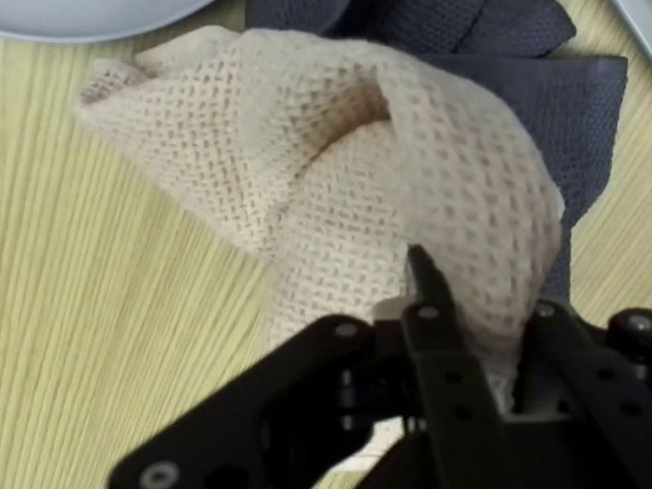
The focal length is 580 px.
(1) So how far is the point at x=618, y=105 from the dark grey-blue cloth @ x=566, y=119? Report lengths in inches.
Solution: 1.2 in
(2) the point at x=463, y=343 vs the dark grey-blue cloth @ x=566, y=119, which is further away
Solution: The dark grey-blue cloth @ x=566, y=119
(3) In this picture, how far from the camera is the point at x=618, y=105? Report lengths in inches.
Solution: 9.8 in
